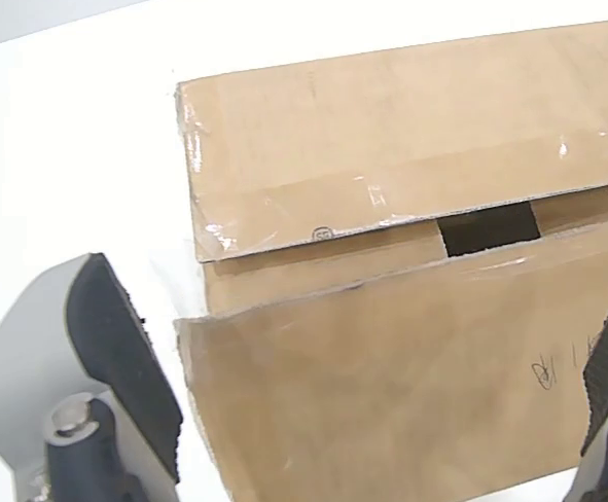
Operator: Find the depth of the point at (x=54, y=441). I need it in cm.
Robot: 7.6 cm
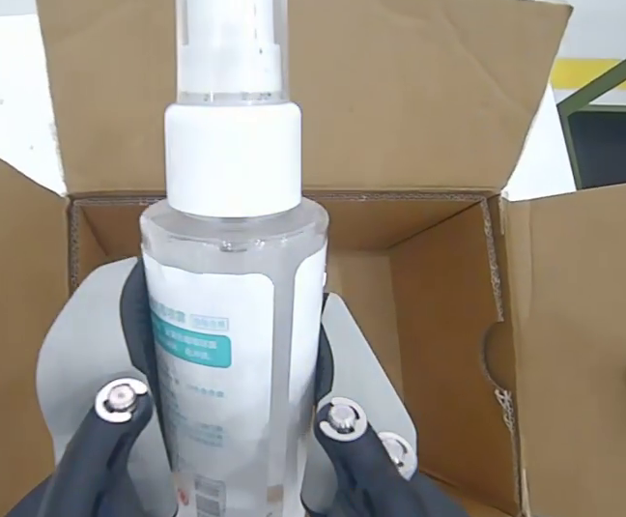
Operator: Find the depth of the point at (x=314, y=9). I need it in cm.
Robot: 26.4 cm
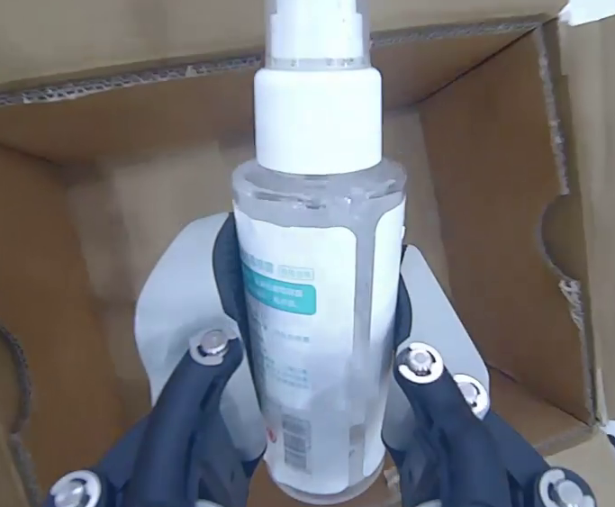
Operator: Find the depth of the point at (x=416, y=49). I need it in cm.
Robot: 21.9 cm
